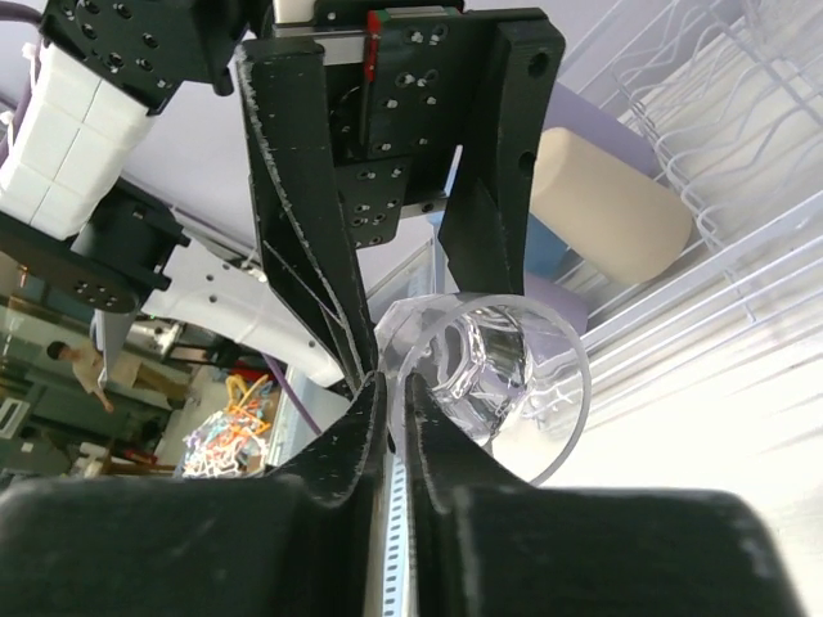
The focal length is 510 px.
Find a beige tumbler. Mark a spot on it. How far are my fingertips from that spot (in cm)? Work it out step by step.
Where the fingertips would meet: pixel (398, 381), depth ≈ 14.9 cm
Beige tumbler: pixel (619, 219), depth ≈ 37.0 cm
Forward = object depth - fingertip depth = 37.0 - 14.9 = 22.1 cm
Right of the fingertips ≈ 15.7 cm
Down from the fingertips ≈ -8.9 cm
Total distance = √(forward² + right² + down²) = √(22.1² + 15.7² + (-8.9)²) = 28.5 cm
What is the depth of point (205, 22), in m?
0.208
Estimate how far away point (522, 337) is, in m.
0.168
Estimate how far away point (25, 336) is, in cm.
398.0
